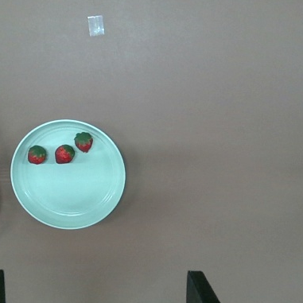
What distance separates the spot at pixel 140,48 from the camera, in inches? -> ~20.3in
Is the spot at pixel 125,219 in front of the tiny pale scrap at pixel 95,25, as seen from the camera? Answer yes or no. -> No
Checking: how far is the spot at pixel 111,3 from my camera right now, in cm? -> ~49.5cm
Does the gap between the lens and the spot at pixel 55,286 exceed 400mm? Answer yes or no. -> Yes
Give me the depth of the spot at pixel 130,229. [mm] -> ~582mm
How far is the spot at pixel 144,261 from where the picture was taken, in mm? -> ~599mm
